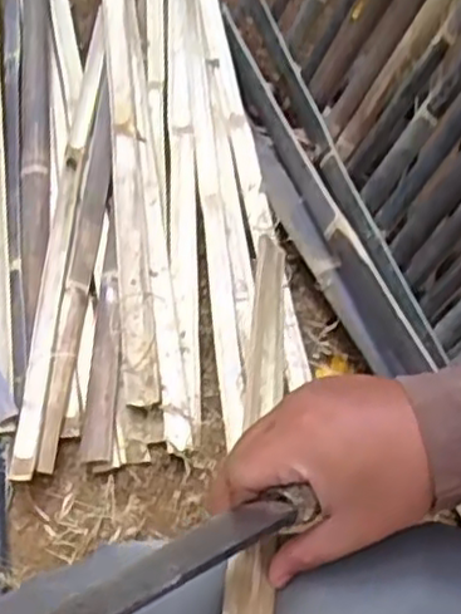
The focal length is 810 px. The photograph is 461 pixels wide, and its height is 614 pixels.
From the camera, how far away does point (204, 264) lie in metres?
1.13

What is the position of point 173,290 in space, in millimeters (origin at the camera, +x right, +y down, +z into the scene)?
(-75, -18, 1086)

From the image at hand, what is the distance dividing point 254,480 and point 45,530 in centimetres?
53.9

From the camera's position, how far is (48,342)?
1.01 m

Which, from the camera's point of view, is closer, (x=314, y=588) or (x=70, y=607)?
(x=70, y=607)

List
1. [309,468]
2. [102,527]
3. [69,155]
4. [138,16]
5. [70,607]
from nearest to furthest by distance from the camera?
[70,607] < [309,468] < [102,527] < [69,155] < [138,16]

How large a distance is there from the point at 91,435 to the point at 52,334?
14.8 cm

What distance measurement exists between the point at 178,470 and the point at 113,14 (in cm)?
88.5

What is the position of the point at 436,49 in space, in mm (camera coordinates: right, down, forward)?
(242, -296, 1051)

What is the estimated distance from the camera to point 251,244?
3.801 ft

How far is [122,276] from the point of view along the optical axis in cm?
110.2

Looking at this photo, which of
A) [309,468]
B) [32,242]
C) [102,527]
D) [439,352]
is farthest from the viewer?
[32,242]

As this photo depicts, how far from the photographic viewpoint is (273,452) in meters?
0.42

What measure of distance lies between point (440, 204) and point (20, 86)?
69.3cm

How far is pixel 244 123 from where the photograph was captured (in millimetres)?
1254

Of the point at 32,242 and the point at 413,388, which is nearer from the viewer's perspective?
the point at 413,388

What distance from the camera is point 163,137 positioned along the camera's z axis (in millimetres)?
1269

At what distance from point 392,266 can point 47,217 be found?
473 millimetres

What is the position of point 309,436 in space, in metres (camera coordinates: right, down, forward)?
(0.040, 0.066, 0.413)

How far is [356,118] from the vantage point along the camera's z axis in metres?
1.15

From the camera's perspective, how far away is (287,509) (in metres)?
0.41

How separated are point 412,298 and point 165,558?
2.333 ft

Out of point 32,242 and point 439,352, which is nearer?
point 439,352
